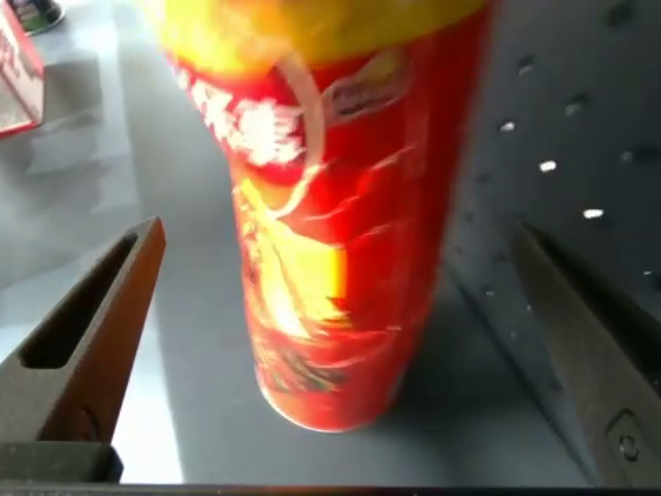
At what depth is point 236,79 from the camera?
6.4 cm

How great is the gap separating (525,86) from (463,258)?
9.6 cm

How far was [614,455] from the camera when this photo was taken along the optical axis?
8.3 centimetres

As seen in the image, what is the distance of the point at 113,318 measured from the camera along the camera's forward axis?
3.47 inches

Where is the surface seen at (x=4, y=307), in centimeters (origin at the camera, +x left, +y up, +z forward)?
(18.0, -3.3, 23.8)

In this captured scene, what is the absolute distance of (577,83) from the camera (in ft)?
0.44

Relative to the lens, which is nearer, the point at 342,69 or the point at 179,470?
the point at 342,69

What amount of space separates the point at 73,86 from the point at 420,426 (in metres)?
0.37

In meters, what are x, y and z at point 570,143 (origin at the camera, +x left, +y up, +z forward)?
(-0.074, 0.032, 0.143)

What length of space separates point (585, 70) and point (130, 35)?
1.371ft

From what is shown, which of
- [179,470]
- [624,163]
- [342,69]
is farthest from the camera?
[179,470]

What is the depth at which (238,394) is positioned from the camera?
0.21 meters

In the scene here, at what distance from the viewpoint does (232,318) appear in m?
0.23

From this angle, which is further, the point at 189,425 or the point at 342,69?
the point at 189,425

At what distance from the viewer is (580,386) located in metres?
0.09

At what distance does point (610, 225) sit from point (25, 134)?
37.8 cm

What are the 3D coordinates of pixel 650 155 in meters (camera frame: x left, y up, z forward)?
(-0.083, 0.024, 0.120)

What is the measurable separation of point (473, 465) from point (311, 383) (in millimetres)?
88

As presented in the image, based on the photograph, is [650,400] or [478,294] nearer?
[650,400]

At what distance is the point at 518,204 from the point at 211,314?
15.5cm

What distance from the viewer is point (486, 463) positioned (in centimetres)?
18.8

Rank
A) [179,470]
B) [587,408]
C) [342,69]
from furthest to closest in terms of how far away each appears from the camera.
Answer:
[179,470] → [587,408] → [342,69]

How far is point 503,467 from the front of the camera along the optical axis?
7.35 inches
